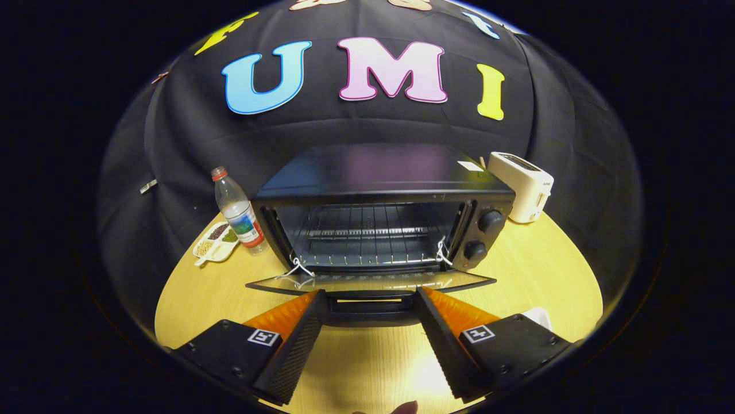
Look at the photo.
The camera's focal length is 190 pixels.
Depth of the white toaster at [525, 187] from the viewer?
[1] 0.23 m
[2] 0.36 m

[2]

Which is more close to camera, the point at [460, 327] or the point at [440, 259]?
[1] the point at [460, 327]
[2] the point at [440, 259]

[1]

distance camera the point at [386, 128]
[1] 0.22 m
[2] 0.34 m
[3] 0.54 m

[3]

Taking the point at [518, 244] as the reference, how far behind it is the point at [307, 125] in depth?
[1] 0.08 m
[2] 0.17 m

[2]

